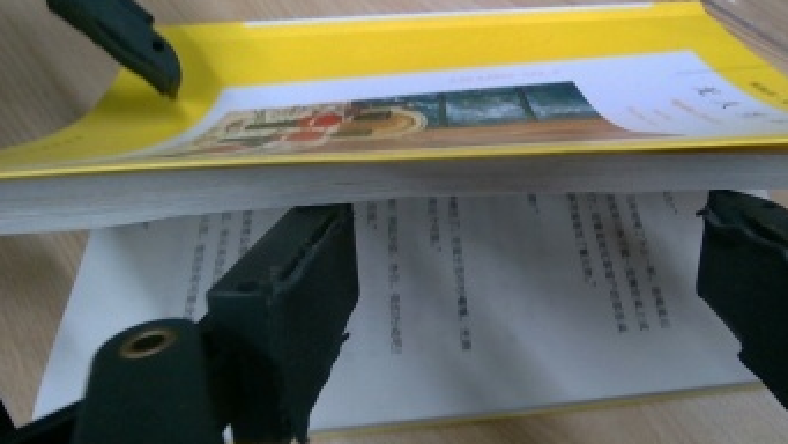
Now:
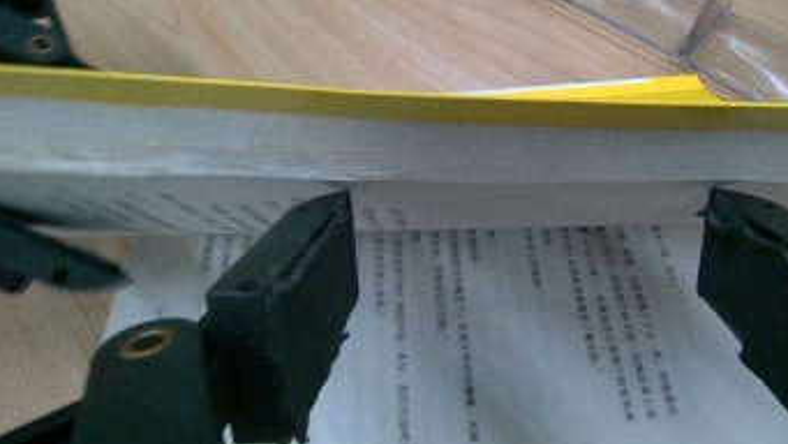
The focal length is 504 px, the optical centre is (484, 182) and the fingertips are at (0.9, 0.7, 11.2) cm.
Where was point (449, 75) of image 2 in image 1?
out of view
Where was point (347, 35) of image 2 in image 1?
out of view
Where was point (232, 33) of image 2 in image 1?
out of view
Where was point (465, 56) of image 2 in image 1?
out of view
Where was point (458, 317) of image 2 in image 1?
[452, 232]
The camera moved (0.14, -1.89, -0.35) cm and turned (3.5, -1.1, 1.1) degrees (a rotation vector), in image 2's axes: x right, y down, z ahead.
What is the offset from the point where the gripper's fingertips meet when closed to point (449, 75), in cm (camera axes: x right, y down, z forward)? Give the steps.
In image 1: out of view, so can't triangulate
Estimated depth ≈ 22.9 cm
Right of the camera = (x − centre x) × depth / focal length = (449 − 484) × 22.9 / 504 = -1.6 cm
Down from the camera = (y − centre y) × depth / focal length = (75 − 182) × 22.9 / 504 = -4.9 cm
Offset = (right, down, depth) − fingertips = (-1.6, -4.9, 22.9) − (0.9, 0.7, 11.2) = (-2.5, -5.6, 11.7) cm
Would the fingertips close on that exact spot? no
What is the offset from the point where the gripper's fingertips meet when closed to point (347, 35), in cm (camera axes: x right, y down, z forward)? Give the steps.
In image 1: out of view, so can't triangulate
Estimated depth ≈ 24.2 cm
Right of the camera = (x − centre x) × depth / focal length = (347 − 484) × 24.2 / 504 = -6.6 cm
Down from the camera = (y − centre y) × depth / focal length = (35 − 182) × 24.2 / 504 = -7.1 cm
Offset = (right, down, depth) − fingertips = (-6.6, -7.1, 24.2) − (0.9, 0.7, 11.2) = (-7.5, -7.8, 13.0) cm
Would the fingertips close on that exact spot? no
